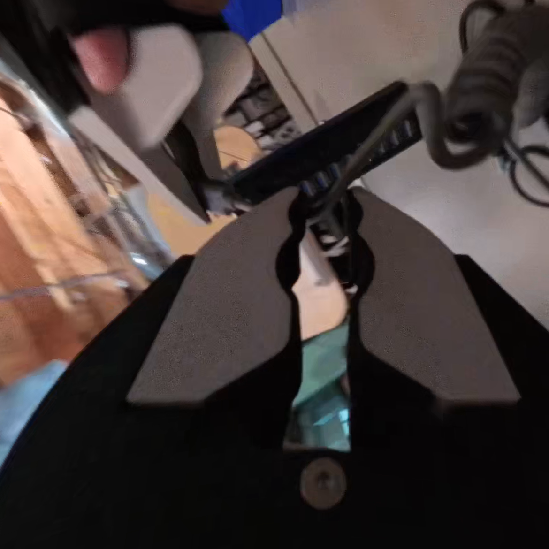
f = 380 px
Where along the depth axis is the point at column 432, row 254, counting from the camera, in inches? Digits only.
3.5
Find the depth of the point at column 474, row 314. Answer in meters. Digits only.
0.075
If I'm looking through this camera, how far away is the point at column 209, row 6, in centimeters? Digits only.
14.1
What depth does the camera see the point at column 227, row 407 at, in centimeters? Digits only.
6.9
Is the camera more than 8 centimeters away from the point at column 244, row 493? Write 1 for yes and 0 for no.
0
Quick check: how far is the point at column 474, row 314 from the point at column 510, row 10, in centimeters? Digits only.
14.8
